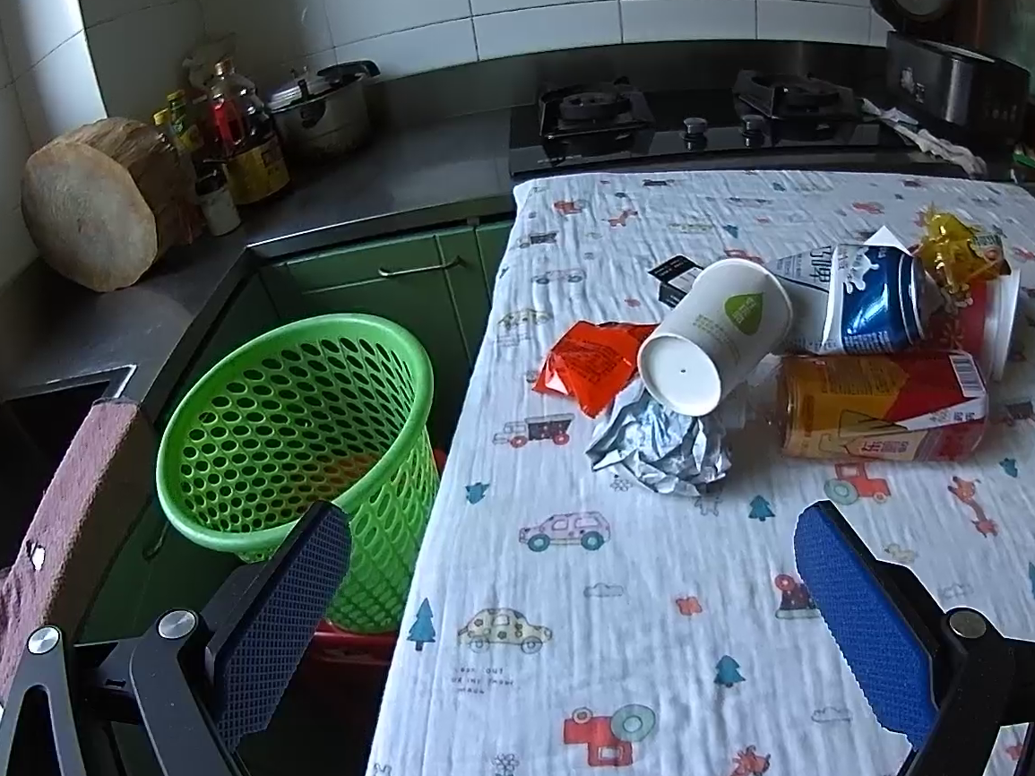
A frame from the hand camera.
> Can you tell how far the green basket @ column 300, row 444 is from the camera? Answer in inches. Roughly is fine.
22 in
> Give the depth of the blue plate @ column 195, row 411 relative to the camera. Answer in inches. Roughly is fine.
not in this picture
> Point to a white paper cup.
column 717, row 337
